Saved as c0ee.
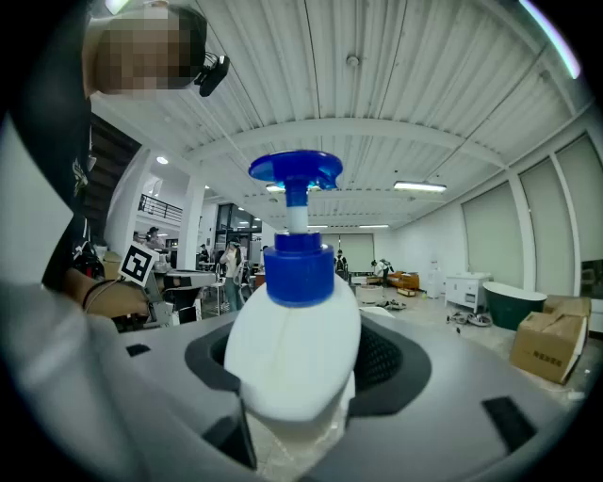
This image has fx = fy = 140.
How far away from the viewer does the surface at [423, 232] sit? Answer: 13.3ft
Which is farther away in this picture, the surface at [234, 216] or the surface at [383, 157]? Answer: The surface at [234, 216]
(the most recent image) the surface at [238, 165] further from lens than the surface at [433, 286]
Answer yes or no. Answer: No
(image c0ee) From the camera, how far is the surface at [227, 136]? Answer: 4.6ft
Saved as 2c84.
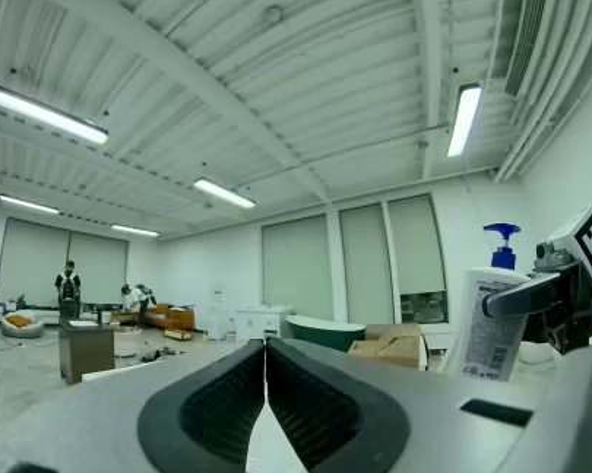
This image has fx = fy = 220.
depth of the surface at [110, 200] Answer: 11.4ft
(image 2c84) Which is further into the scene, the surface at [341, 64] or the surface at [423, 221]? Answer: The surface at [423, 221]
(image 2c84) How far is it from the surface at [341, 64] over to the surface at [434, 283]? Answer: 11.3ft
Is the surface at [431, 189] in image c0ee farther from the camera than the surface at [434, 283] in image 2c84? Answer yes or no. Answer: No
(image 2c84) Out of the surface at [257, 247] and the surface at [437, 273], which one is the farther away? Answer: The surface at [257, 247]
